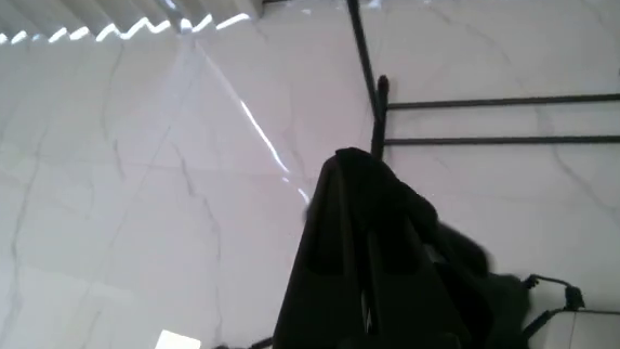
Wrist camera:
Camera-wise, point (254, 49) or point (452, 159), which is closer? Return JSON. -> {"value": "point (452, 159)"}
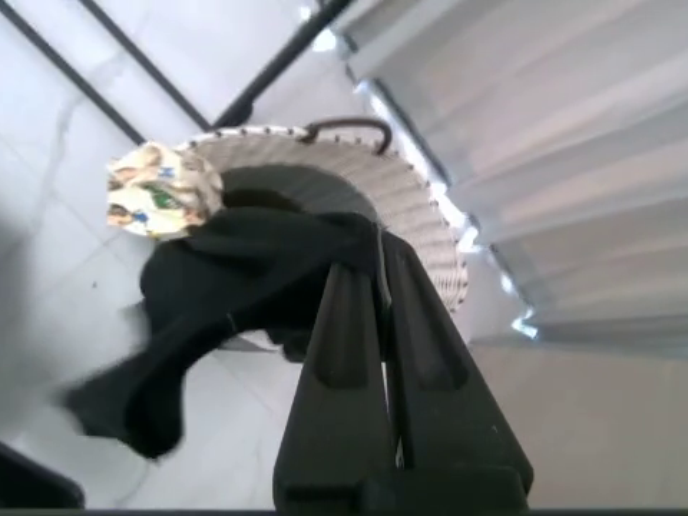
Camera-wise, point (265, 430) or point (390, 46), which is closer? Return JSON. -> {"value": "point (265, 430)"}
